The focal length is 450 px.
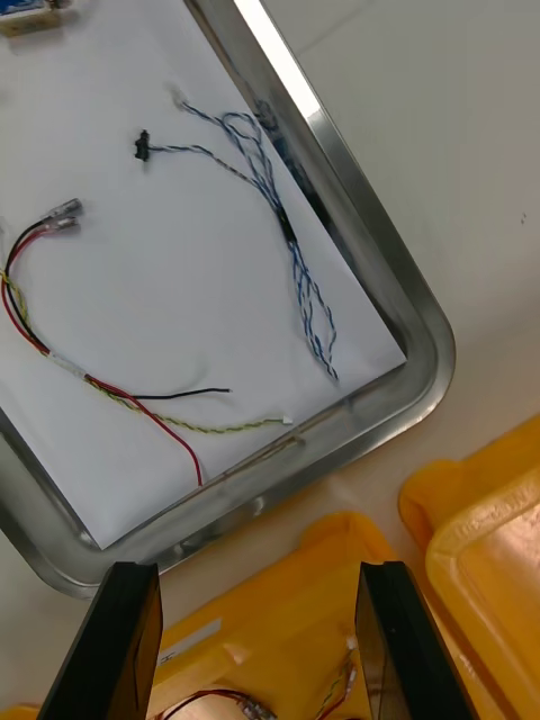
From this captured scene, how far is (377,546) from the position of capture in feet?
0.838

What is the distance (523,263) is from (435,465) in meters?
0.125

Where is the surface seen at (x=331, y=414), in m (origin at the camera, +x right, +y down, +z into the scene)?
(0.041, 0.031, 0.255)

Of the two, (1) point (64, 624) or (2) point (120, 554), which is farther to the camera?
(1) point (64, 624)

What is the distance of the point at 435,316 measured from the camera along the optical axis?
0.221 metres

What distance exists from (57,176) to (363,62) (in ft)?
0.570

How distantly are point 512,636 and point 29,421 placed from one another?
325 millimetres

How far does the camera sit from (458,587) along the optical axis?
20.3 centimetres

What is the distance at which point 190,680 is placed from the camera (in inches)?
8.29

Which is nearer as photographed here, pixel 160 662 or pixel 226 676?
pixel 160 662

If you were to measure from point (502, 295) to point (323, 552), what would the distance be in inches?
6.92

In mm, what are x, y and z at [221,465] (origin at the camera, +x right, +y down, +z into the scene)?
(-23, 62, 262)

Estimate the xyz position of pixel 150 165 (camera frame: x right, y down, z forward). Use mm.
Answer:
(-59, -104, 237)

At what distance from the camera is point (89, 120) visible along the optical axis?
0.766 ft

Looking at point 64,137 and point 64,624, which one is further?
point 64,624

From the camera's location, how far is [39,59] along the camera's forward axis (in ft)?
0.751

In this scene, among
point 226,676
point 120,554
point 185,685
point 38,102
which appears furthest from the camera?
point 226,676

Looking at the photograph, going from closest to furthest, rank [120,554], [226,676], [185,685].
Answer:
[185,685], [120,554], [226,676]

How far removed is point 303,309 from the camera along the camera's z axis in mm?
248

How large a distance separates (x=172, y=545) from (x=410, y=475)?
0.470 feet

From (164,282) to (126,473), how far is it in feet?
0.374

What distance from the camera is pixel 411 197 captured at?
0.796 ft

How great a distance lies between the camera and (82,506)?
265 millimetres
